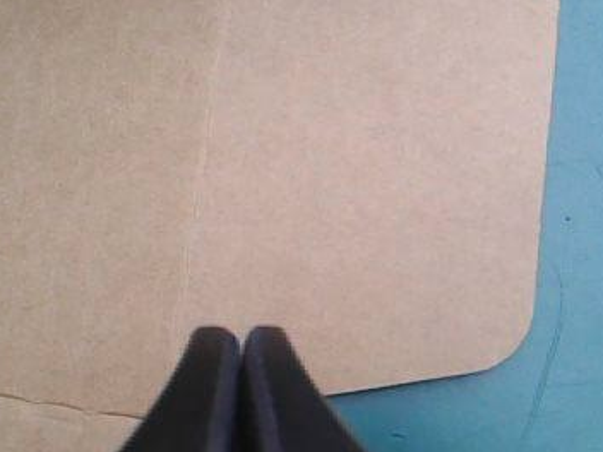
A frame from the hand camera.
What's the depth to the point at (521, 384)?
A) 9.8 in
B) 4.9 in
Answer:
A
The point at (358, 344) to the point at (9, 368), how far?
A) 6.2 in
B) 4.2 in
C) 1.9 in
D) 2.8 in
Answer:
B
Depth reading at the point at (19, 110)?
A) 17.0 in
B) 10.8 in
Answer:
B
Say the depth of the point at (358, 344).
A) 10.0 in
B) 16.6 in
Answer:
A
What's the distance to the point at (317, 48) from the camera position?
A) 10.7 in
B) 7.2 in
Answer:
A
Kindly provide the distance between the point at (19, 110) and the point at (98, 410).
A) 1.8 in
B) 4.0 in
Answer:
B
